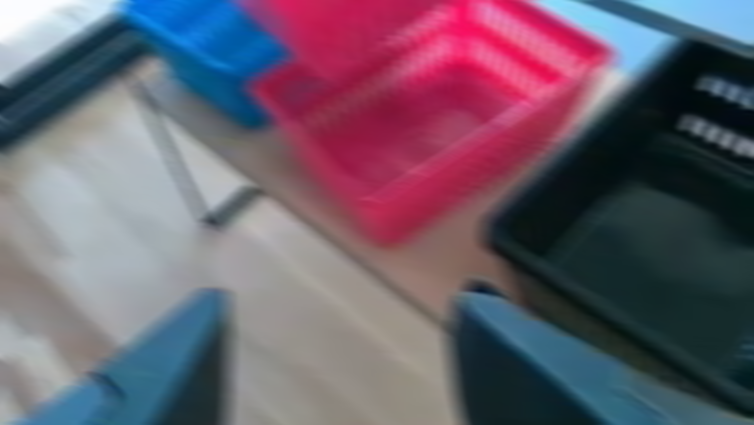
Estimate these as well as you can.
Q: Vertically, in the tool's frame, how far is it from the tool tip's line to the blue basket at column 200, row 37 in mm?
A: In the wrist camera image, the vertical offset of the blue basket at column 200, row 37 from the gripper's pointing line is 4 millimeters up.
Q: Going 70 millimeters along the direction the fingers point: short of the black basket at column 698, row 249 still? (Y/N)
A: Y
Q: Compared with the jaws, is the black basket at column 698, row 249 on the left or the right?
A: Relative to my fingers, the black basket at column 698, row 249 is on my right.
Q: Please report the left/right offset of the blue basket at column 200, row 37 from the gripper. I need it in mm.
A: The horizontal offset in the image from the tool tip to the blue basket at column 200, row 37 is 66 millimeters to the left.
